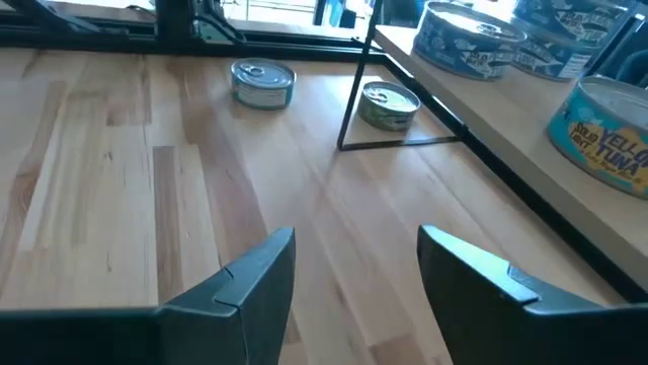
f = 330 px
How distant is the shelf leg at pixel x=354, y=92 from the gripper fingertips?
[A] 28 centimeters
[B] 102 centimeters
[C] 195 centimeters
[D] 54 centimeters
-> [A]
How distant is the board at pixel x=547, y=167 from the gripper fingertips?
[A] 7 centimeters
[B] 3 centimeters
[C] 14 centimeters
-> [C]
